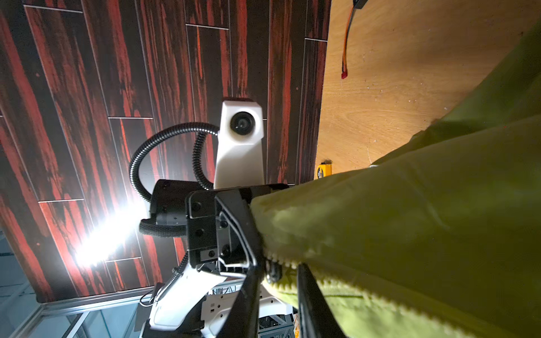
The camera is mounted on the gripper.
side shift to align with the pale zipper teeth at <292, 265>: Right: 1.0cm
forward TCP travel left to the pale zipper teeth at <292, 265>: 0.6cm
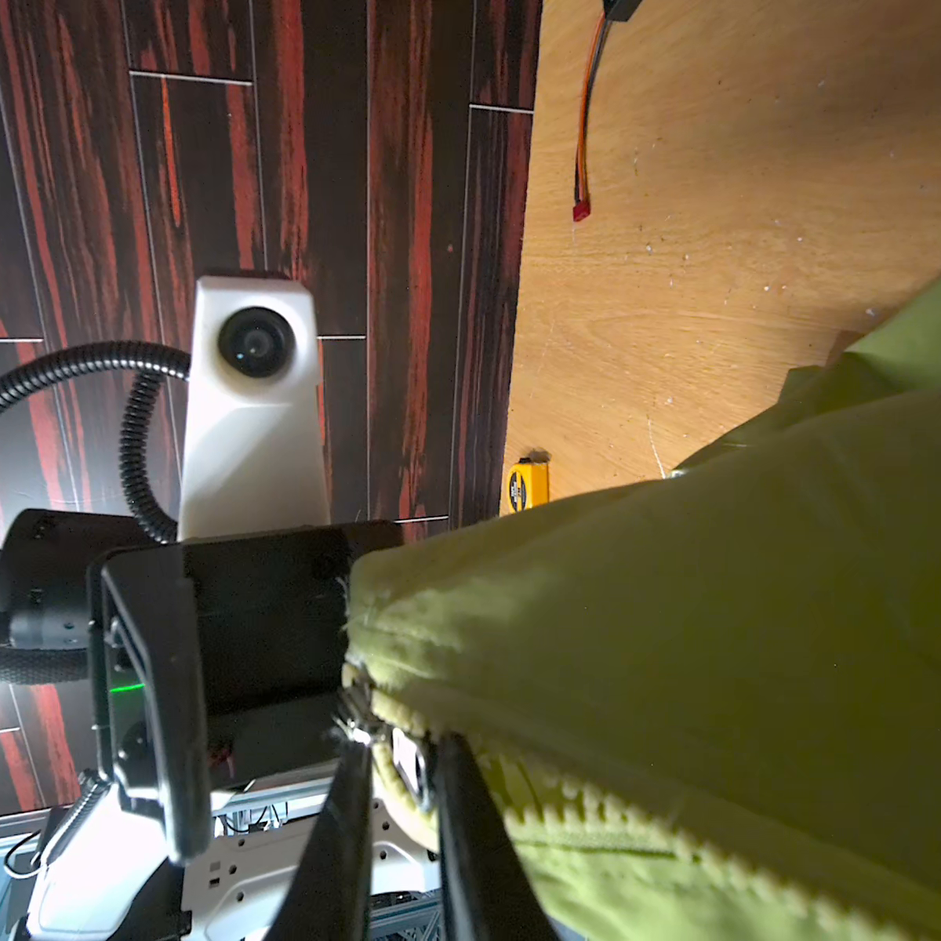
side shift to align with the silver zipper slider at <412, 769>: Right: 0.4cm
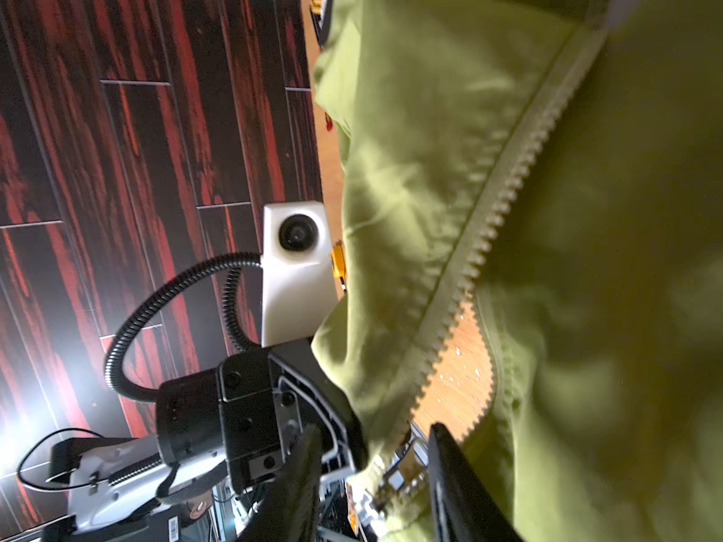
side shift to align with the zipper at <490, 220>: Right: 3.5cm
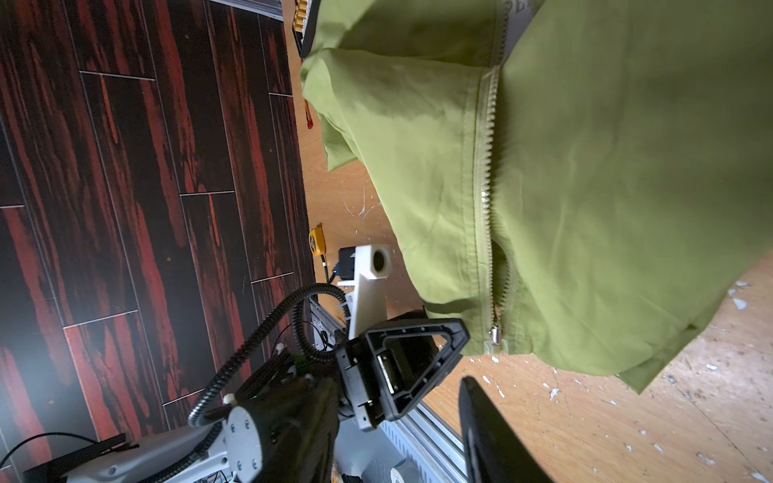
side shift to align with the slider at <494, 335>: Right: 7.5cm
